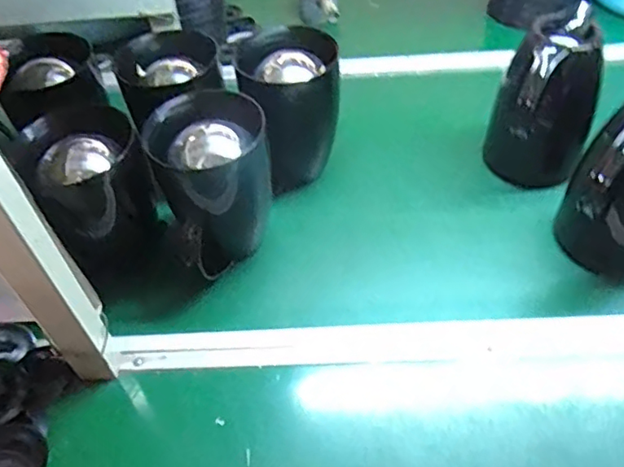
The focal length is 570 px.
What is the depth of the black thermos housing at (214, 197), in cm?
67.3
